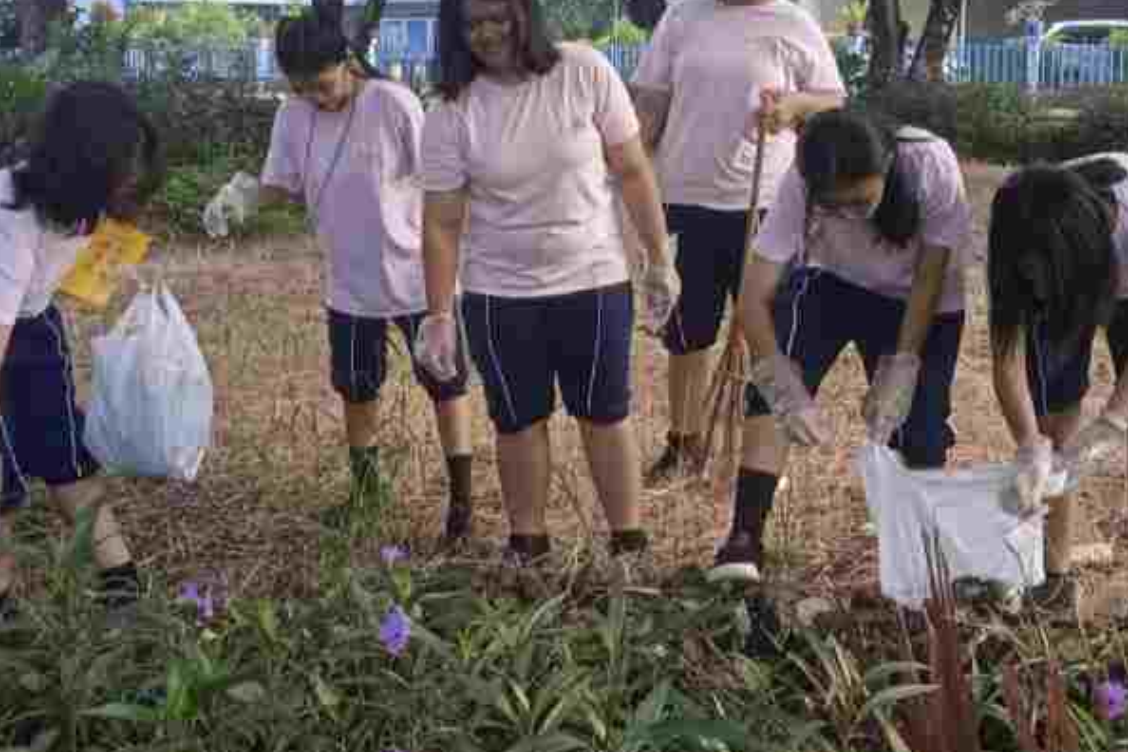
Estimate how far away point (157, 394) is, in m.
3.158
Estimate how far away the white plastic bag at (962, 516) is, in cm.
274.1
